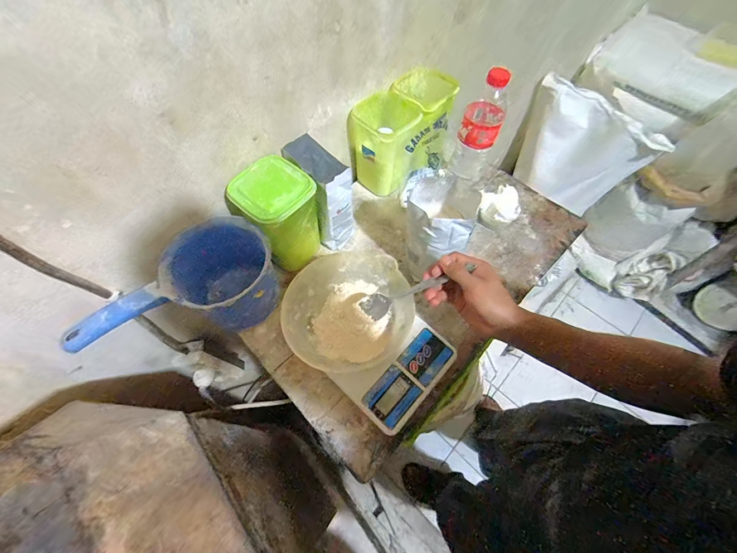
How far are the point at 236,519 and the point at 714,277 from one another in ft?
6.075

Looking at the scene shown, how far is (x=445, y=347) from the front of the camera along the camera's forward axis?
1.535 ft

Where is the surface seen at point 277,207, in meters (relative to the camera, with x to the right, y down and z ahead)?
(-0.119, -0.090, 0.423)

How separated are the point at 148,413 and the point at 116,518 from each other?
0.114 m

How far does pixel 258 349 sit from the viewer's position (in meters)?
0.484

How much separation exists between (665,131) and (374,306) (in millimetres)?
1632

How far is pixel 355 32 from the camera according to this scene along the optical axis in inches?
17.55

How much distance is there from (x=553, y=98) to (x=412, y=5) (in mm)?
752

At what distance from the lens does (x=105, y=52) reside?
11.01 inches

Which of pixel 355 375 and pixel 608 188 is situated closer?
pixel 355 375

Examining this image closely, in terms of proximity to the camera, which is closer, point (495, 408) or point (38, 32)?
point (38, 32)

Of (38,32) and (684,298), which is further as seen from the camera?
(684,298)

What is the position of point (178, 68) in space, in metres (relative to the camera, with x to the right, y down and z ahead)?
(-0.189, -0.207, 0.321)

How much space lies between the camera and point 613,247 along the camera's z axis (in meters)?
1.446

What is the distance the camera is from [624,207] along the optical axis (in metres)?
1.346

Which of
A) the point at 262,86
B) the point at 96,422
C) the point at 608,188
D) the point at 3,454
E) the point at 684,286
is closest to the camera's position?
the point at 3,454

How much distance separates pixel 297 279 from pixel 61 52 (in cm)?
31.8

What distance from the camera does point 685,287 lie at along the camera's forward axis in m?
1.362

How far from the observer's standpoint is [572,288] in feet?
4.972

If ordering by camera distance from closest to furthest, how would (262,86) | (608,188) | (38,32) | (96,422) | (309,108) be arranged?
(38,32), (96,422), (262,86), (309,108), (608,188)

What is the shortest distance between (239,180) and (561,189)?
1266 millimetres

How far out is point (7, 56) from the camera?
0.248 meters

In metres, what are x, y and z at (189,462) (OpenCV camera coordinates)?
(-0.193, 0.200, 0.347)
